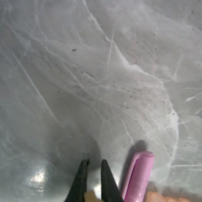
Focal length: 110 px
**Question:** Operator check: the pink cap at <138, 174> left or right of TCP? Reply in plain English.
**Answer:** I'm going with right.

